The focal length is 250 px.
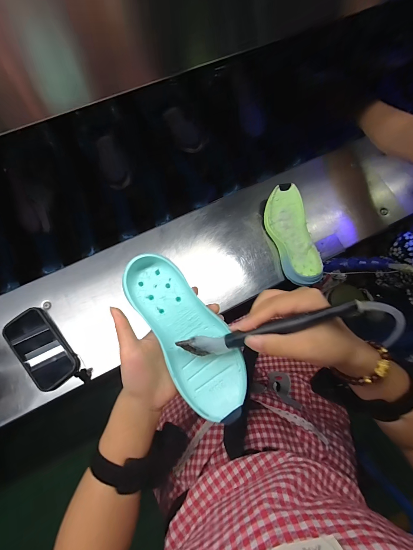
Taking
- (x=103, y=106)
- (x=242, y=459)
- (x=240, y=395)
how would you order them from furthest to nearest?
(x=103, y=106) → (x=242, y=459) → (x=240, y=395)

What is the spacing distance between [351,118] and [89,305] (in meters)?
0.796

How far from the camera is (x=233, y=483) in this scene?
0.956ft

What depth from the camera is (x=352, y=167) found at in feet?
2.258

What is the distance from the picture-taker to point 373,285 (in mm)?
944

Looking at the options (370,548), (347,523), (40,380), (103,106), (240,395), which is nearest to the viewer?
(370,548)

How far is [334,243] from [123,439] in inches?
21.70

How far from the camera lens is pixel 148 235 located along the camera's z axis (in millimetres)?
557

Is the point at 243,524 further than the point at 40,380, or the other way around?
the point at 40,380

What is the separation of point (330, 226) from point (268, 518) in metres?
0.557

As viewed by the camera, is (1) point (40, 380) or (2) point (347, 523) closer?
(2) point (347, 523)

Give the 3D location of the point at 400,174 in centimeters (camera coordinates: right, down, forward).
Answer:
(47.9, -25.0, 61.6)

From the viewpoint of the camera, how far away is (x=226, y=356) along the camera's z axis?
0.923ft

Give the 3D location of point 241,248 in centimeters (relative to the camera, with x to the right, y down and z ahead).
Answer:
(7.9, -5.9, 56.2)

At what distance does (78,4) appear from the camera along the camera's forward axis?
18.04 inches

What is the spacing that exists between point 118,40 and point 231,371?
675 millimetres

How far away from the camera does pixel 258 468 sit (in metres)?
0.290

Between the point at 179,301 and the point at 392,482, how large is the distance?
0.637 m

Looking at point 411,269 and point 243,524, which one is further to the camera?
point 411,269

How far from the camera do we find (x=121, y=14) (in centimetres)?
49.0

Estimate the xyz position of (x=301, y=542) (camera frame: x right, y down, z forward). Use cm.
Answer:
(6.7, 18.8, 17.5)

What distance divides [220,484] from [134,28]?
2.637ft

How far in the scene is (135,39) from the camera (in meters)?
0.527
